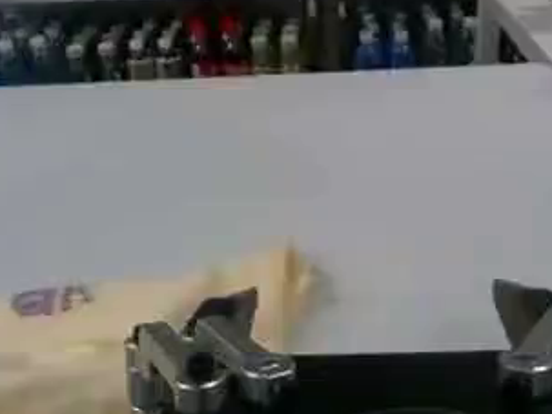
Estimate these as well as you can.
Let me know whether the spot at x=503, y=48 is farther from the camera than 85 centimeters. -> yes
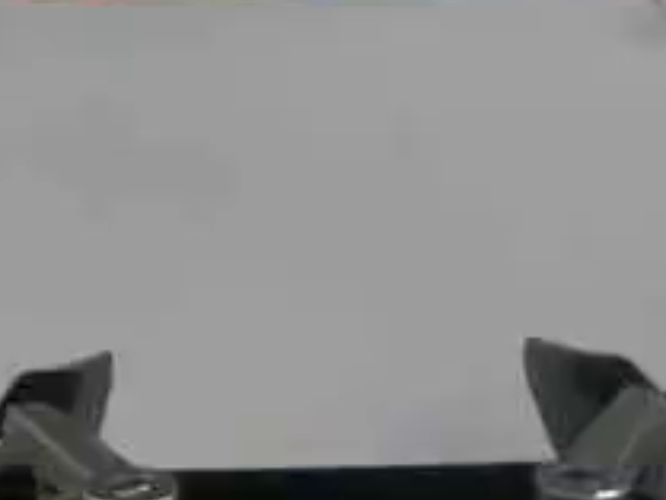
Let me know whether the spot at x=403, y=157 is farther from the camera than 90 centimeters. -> no
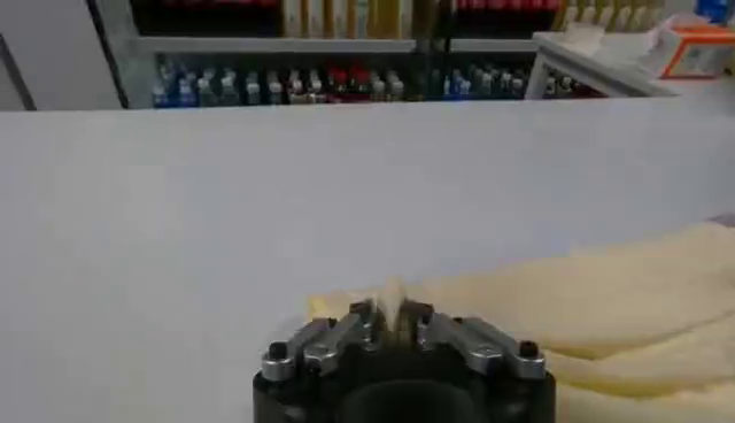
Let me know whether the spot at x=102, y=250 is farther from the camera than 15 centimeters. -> yes
